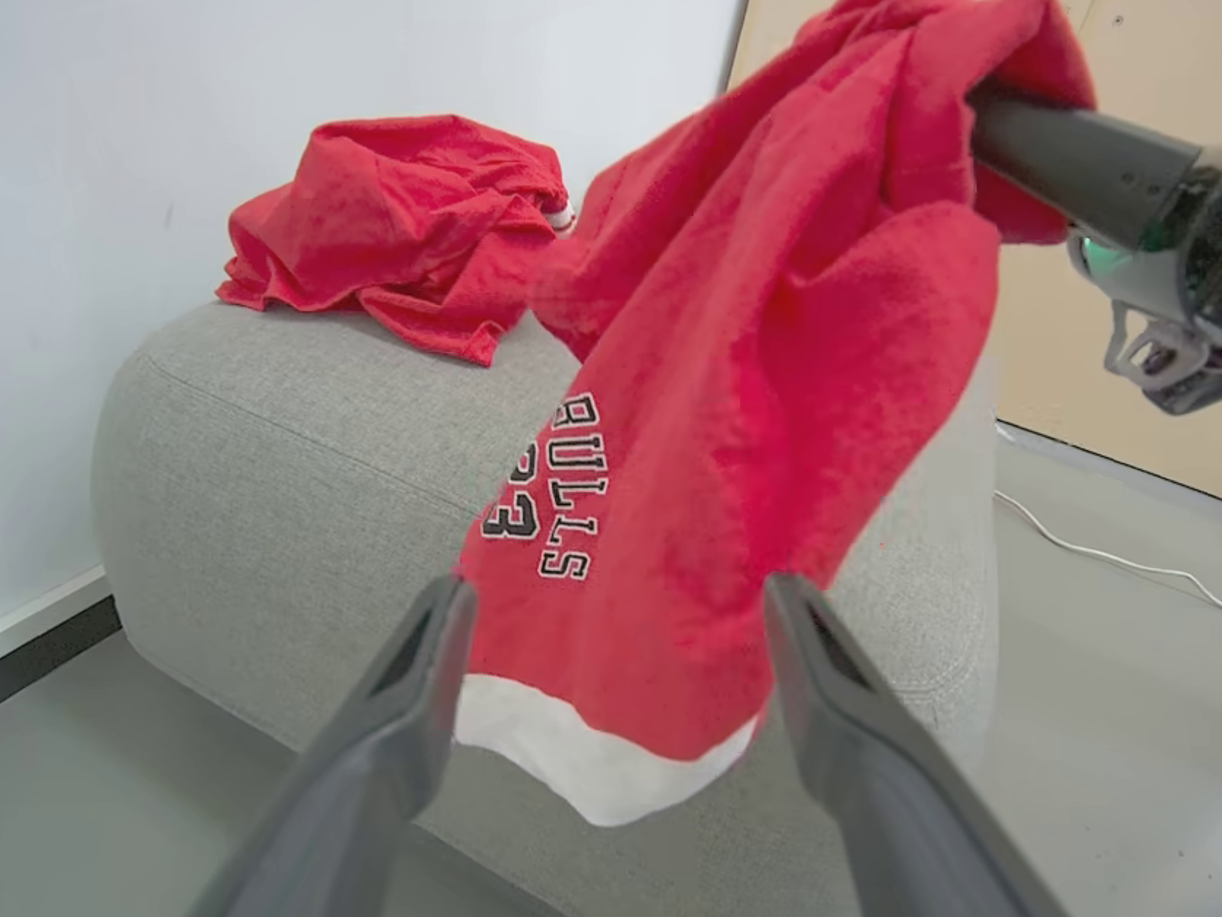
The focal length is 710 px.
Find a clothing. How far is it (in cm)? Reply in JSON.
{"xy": [402, 232], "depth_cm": 39.8}
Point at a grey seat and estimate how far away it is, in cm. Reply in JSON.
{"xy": [304, 451], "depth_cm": 37.9}
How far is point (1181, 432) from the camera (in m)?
1.385
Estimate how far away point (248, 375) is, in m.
0.401
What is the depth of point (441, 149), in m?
0.434
